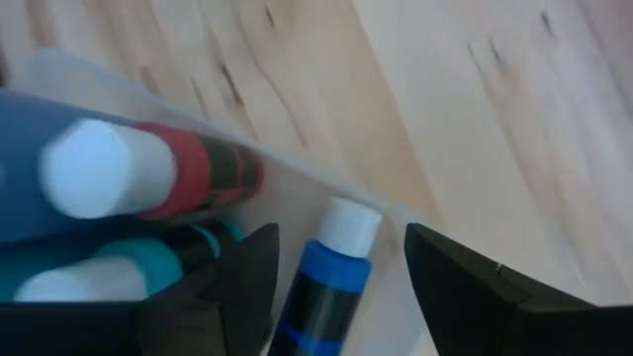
Q1. Say the white cap at (109, 169) is blown rightward. Does it drift toward the edge or the middle of the image?
[1] the edge [2] the middle
A1. [2]

Q2. If I tell the robot to shift its gripper leftward in the camera frame, will that help it reach the white cap at (109, 169)?
[1] no [2] yes
A2. [2]

Q3. Would the camera flash's light be weaker by the time it reached the white cap at (109, 169) than at the small blue bottle at (334, 266)?
[1] yes [2] no
A3. [2]

Q4. Rotating the picture 90 degrees counterclockwise, which would sit farther left, the small blue bottle at (334, 266) or the white cap at (109, 169)?
[1] the white cap [2] the small blue bottle
A4. [1]

Q5. Reading the picture as a north-up map, is the white cap at (109, 169) further north than the small blue bottle at (334, 266)?
[1] no [2] yes
A5. [2]

